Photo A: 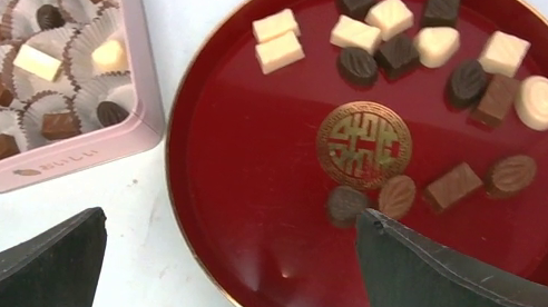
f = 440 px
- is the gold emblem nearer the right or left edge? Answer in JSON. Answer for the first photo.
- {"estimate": "right"}
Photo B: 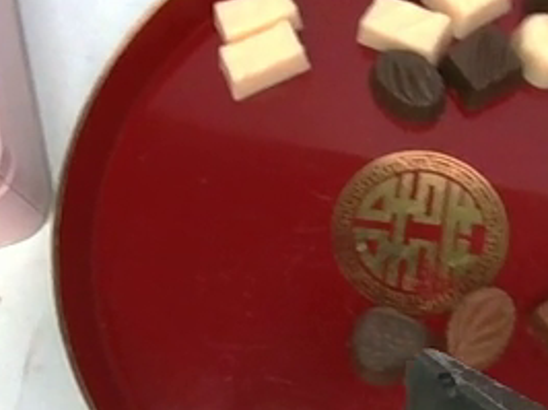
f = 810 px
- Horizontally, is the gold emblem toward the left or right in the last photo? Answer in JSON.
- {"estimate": "right"}
